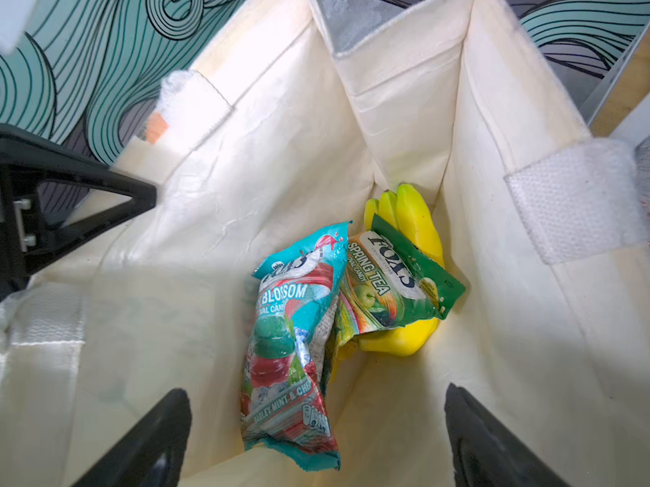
Is the statement 'the green packet at (x=389, y=282) is to the left of the gripper, as the camera sees it' true or false? Format: JSON
Answer:
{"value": "false"}
If the wrist rolled 180 degrees so the camera is upside down, would the teal-red packet at (x=291, y=353) show up to the right or left of the green packet at (x=389, y=282)? Format: JSON
Answer:
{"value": "right"}
